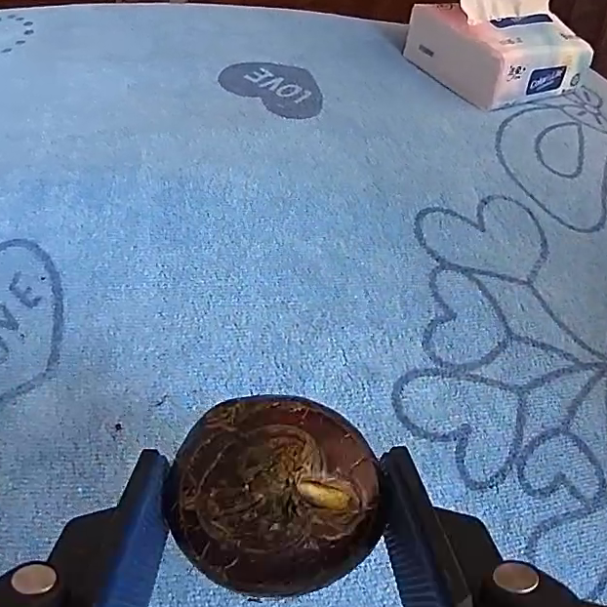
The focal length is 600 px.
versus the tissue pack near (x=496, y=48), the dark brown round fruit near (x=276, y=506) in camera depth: closer
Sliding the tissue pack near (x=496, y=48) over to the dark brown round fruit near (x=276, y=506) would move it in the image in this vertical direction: down.
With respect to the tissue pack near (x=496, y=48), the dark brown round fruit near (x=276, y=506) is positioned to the left in the frame.
